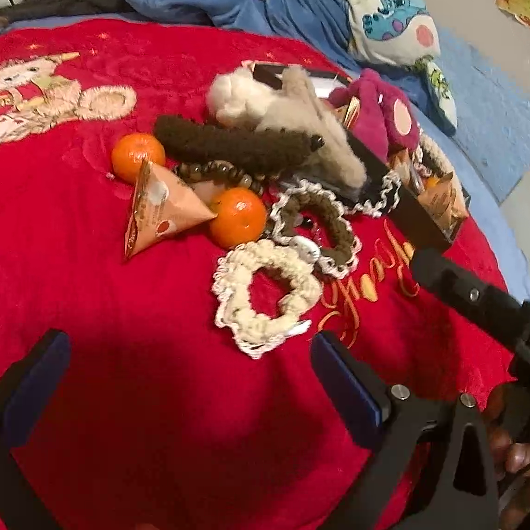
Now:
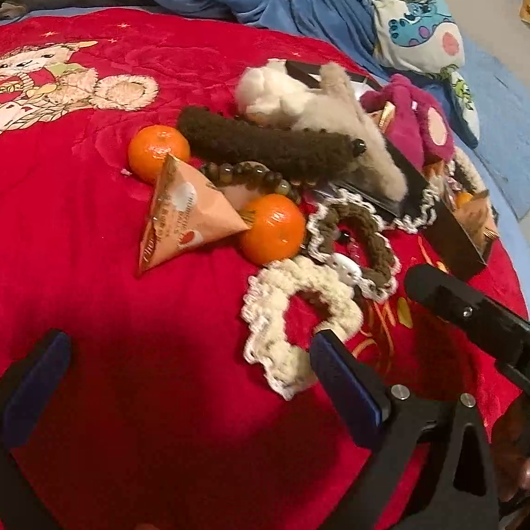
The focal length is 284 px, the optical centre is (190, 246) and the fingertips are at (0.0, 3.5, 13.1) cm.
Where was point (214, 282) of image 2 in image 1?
[188, 264]
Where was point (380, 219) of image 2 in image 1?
[341, 205]
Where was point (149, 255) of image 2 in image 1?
[132, 243]
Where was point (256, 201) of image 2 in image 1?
[221, 194]
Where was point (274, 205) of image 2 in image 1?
[237, 196]
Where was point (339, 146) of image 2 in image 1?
[297, 142]
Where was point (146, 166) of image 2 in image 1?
[128, 170]
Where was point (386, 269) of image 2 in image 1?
[346, 249]
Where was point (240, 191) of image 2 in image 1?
[209, 186]
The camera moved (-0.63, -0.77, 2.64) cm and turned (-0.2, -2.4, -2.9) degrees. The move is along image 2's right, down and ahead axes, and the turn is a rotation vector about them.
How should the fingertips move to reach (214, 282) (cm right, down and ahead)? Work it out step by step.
Same point in image 1: (188, 264)
Lens distortion: small
Corrected for the turn = (188, 264) rotated by (0.2, 2.4, 2.9) degrees = (199, 263)
Shift in y = 263 - 282 = -19 px
Pixels from centre = 263 - 246 = 17 px
Depth = (focal length * move down - pixels from centre * move ahead) / shift = (284 * (-0.77) - 17 * 2.64) / (-19) = (-218.68 - 44.88) / (-19) = -263.56 / (-19) = 13.9 cm
Right of the camera = (x - centre x) * depth / focal length = (214 - 190) * 13.9 / 284 = 1.2 cm
Down from the camera = (y - centre y) * depth / focal length = (282 - 246) * 13.9 / 284 = 1.8 cm
Offset = (right, down, depth) - fingertips = (1.2, 1.8, 13.9) - (0.0, 3.5, 13.1) = (1.2, -1.7, 0.8) cm
Would closing now pinch that exact spot? maybe
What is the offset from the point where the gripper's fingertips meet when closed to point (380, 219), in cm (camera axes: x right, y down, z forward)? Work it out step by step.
Same point in image 1: (341, 205)
Lens distortion: too large to triangulate
Depth by eye: about 16.9 cm
Right of the camera: about 13.5 cm
Down from the camera: about -2.0 cm
Offset = (right, down, depth) - fingertips = (13.5, -2.0, 16.9) - (0.0, 3.5, 13.1) = (13.5, -5.5, 3.8) cm
Would closing now pinch that exact spot? no
